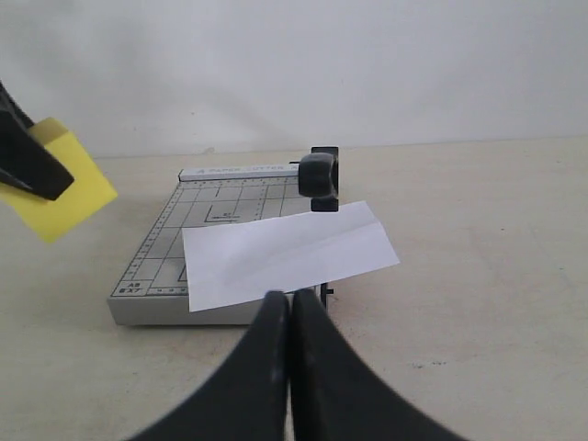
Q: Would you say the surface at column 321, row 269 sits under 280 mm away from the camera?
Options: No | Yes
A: No
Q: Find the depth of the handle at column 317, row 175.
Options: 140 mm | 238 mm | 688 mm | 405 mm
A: 238 mm
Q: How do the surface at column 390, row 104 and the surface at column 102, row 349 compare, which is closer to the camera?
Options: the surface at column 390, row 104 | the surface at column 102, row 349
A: the surface at column 102, row 349
